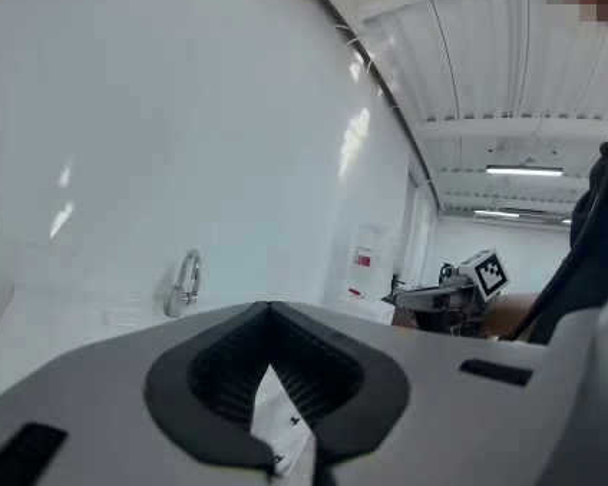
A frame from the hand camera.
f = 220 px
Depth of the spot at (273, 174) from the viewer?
98.7 cm
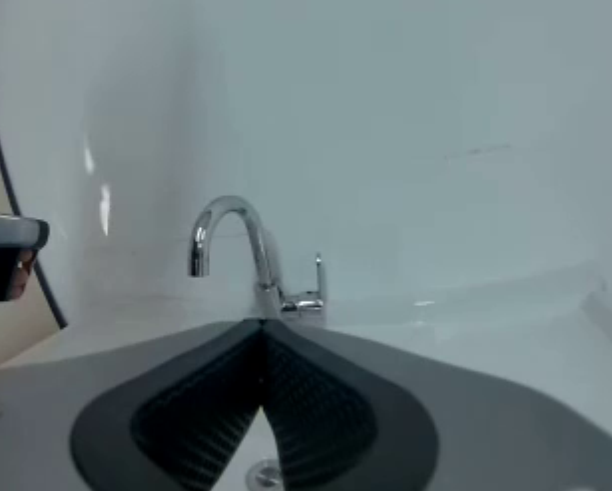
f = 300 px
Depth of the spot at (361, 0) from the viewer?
34.4 cm
